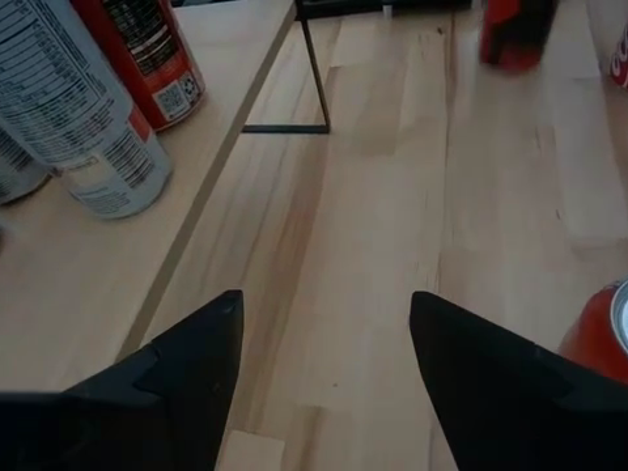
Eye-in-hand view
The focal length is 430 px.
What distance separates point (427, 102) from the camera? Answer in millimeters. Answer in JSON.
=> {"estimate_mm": 451}
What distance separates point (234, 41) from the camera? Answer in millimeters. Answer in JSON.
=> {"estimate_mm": 318}
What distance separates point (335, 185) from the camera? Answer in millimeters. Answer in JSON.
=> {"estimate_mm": 411}
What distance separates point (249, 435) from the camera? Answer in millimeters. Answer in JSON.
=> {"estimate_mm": 293}
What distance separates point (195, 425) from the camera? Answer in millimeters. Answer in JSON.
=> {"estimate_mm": 68}
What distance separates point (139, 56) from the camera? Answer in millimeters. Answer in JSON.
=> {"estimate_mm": 224}
